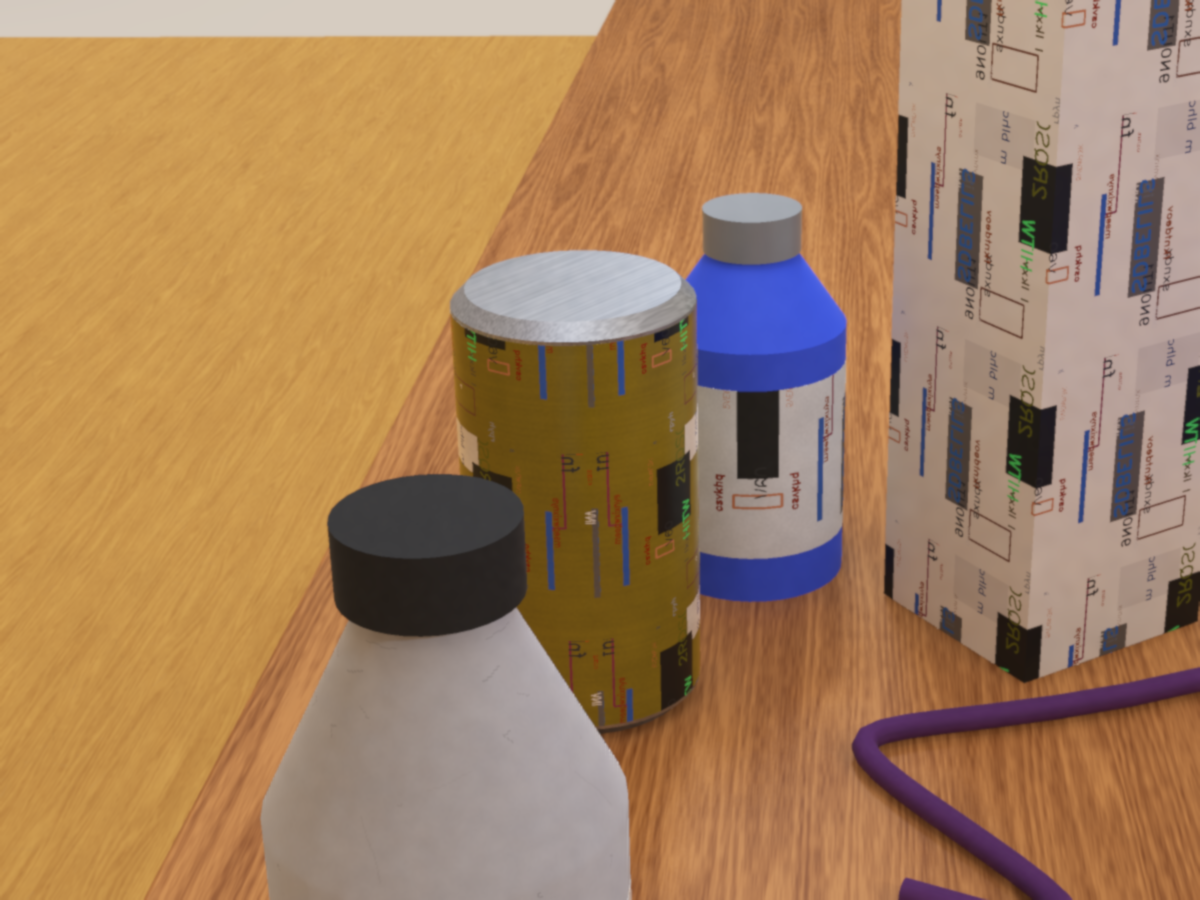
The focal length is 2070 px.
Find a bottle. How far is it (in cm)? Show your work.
Position in the image: (766, 405)
Edges: (761, 193), (779, 599)
Size in pixels = √((779 - 761)² + (599 - 193)²) = 406 px
Real size ≈ 12.5 cm
Distance = focal length × real size / size in pixels = 2070 × 12.5 / 406 = 63.7 cm
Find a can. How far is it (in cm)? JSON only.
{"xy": [592, 463], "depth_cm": 53.6}
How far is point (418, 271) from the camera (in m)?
3.38
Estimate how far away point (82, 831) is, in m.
1.92
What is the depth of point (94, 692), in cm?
215.1
